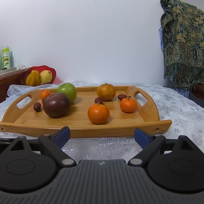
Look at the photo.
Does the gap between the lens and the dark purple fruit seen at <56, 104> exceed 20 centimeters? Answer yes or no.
Yes.
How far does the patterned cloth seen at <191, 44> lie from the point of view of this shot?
54.0 centimeters.
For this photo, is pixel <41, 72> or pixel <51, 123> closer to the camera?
Pixel <51, 123>.
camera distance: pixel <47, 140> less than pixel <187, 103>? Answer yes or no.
Yes.
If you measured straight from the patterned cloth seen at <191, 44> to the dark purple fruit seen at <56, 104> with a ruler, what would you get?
86.2 centimeters.
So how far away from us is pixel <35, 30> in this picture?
62.3 centimeters.
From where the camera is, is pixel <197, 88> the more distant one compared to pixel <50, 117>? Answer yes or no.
Yes.
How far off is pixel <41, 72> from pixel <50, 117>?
41.1 centimeters.
